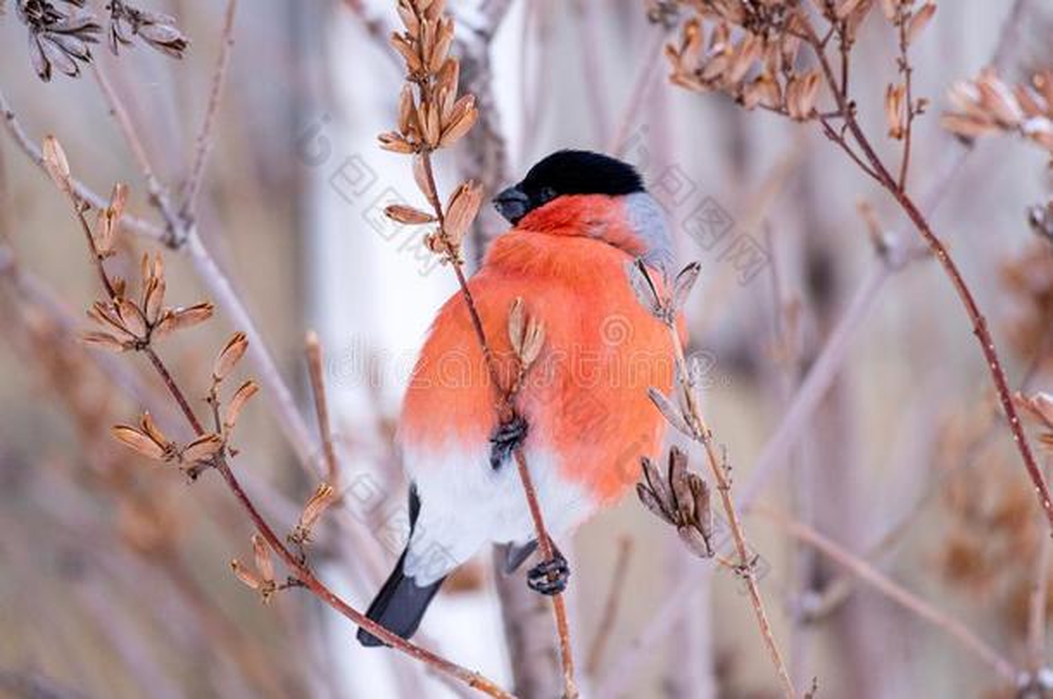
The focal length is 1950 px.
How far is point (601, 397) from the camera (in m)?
0.544
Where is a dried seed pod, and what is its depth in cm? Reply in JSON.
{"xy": [680, 485], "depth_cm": 45.1}
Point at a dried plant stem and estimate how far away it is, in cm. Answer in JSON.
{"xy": [518, 451], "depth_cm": 46.3}
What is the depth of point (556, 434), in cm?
54.5
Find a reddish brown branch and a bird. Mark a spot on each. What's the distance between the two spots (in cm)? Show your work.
Reddish brown branch: pixel (948, 268), depth ≈ 45.7 cm
Bird: pixel (558, 389), depth ≈ 53.5 cm
Offset across the image ≈ 9.5 cm
Depth offset = 53.5 - 45.7 = 7.8 cm
Straight-line distance = √(offset across the image² + depth offset²) = √(9.5² + 7.8²) = 12.3 cm
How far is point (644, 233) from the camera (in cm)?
58.8
